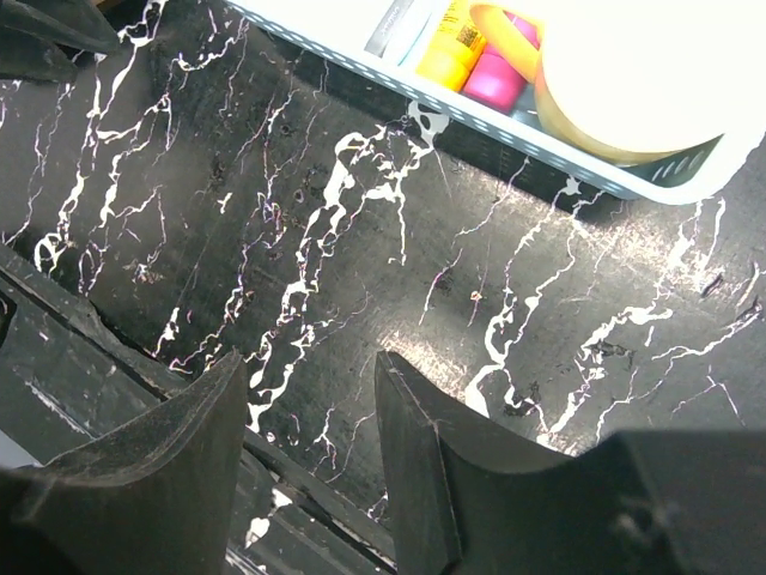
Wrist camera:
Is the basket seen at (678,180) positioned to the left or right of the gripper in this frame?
Right.
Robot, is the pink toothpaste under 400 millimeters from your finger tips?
Yes.
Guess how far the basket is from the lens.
216 millimeters.
